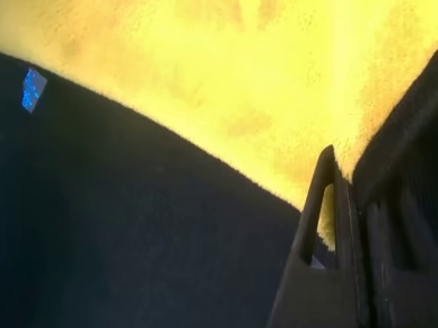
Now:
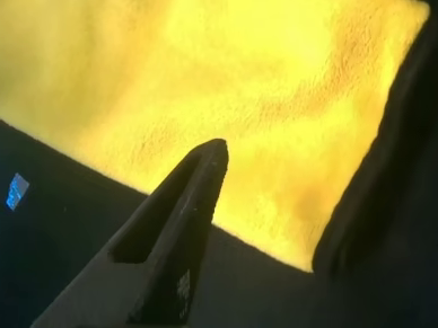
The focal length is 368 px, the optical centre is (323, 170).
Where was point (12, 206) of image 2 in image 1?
[30, 108]
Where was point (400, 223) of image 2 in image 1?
out of view
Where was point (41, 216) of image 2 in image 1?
[65, 119]
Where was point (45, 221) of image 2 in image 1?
[71, 125]
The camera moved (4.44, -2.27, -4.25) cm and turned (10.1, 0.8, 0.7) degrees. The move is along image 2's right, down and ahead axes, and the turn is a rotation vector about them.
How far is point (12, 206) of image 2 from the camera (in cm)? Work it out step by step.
Match in image 1: (30, 108)
Lens distortion: too large to triangulate
Depth: about 26.1 cm
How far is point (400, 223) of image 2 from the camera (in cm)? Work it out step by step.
Match in image 1: out of view, so can't triangulate
Depth: about 17.4 cm
